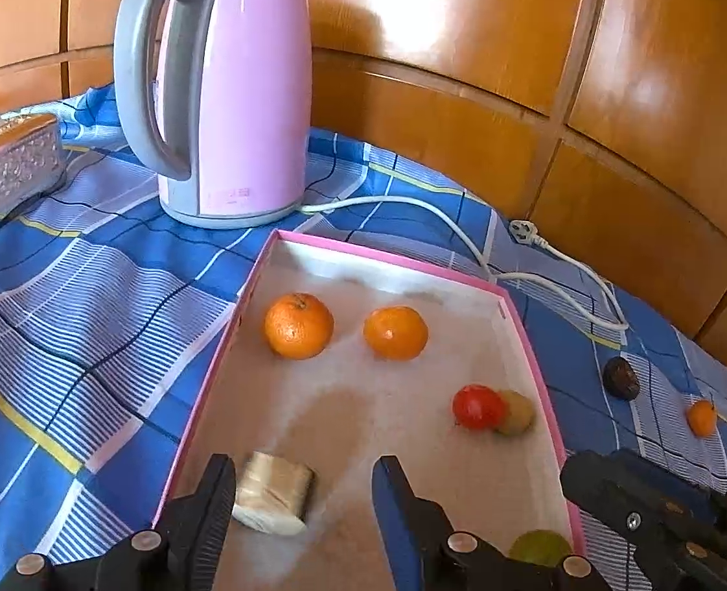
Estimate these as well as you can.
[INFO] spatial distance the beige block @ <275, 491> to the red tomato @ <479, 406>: 123 mm
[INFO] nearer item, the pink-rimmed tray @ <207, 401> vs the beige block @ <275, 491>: the beige block
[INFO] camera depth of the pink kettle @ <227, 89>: 261 mm
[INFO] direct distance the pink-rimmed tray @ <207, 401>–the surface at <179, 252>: 171 mm
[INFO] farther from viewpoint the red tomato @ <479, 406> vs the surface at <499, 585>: the red tomato @ <479, 406>
